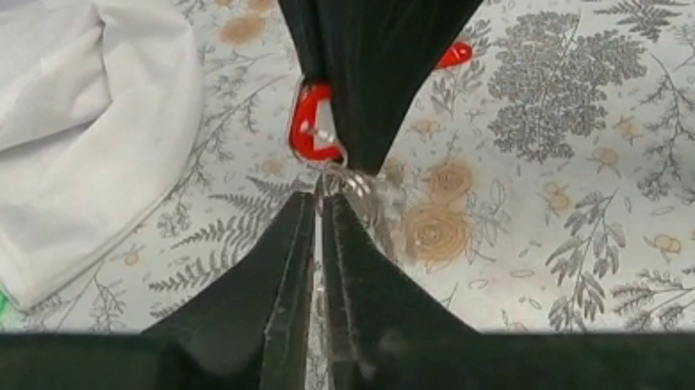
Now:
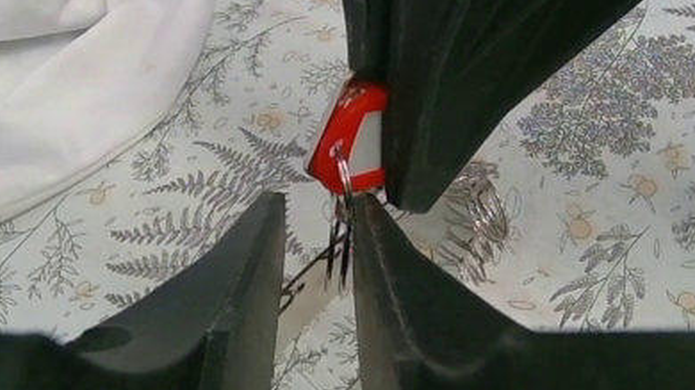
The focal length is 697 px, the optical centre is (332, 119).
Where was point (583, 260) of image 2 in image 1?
[567, 227]
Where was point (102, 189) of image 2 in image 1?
[134, 251]
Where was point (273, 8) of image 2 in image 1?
[257, 73]
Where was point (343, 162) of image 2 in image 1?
moved
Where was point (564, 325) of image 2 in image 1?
[560, 283]
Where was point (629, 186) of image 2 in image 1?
[594, 158]
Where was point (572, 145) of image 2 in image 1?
[539, 135]
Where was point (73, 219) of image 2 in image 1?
[113, 281]
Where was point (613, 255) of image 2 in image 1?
[592, 217]
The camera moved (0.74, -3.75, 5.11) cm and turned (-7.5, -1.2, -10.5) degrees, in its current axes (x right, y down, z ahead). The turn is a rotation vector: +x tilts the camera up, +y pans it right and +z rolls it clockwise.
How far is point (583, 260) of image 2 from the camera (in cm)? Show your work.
Same point in image 1: (567, 227)
Lens distortion: small
Without the rotation = (567, 227) rotated by (7.5, 1.2, 10.5) degrees = (564, 178)
Shift in y = 178 - 260 = -82 px
Pixels from centre = 178 - 119 = 59 px
Depth = (focal length · move down - pixels from centre · move ahead) / shift = (697 · (-3.75) - 59 · 5.11) / (-82) = (-2613.75 - 301.49) / (-82) = -2915.24 / (-82) = 35.6 cm
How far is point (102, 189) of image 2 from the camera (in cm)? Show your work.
Same point in image 1: (134, 251)
Lens distortion: small
Without the rotation = (134, 251) rotated by (7.5, 1.2, 10.5) degrees = (140, 122)
Shift in y = 122 - 189 = -67 px
Pixels from centre = 122 - 119 = 3 px
Depth = (focal length · move down - pixels from centre · move ahead) / shift = (697 · (-3.75) - 3 · 5.11) / (-67) = (-2613.75 - 15.33) / (-67) = -2629.08 / (-67) = 39.2 cm
